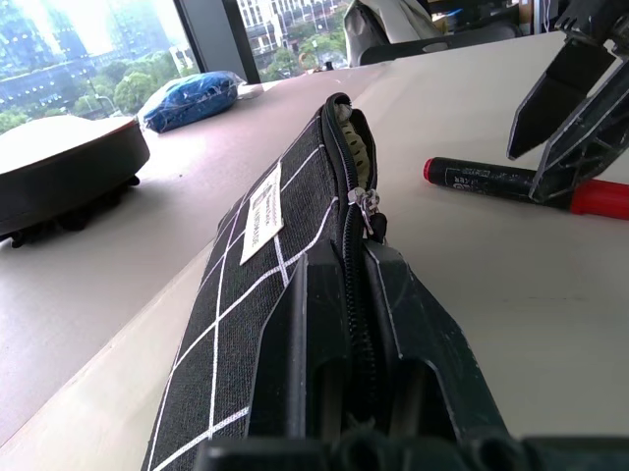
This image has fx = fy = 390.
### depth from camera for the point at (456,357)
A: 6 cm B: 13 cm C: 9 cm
A

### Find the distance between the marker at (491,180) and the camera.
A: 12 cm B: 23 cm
B

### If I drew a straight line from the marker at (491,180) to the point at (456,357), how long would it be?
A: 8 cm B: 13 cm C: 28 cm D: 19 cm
D

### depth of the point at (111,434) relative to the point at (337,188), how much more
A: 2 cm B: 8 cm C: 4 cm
C

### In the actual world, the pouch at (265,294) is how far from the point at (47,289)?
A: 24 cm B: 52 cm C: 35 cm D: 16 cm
A

